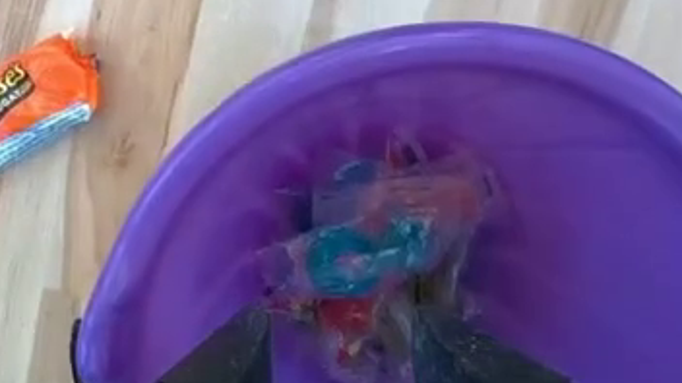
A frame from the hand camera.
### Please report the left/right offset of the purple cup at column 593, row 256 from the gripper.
right 3.2 inches

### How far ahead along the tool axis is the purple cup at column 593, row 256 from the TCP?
3.1 inches

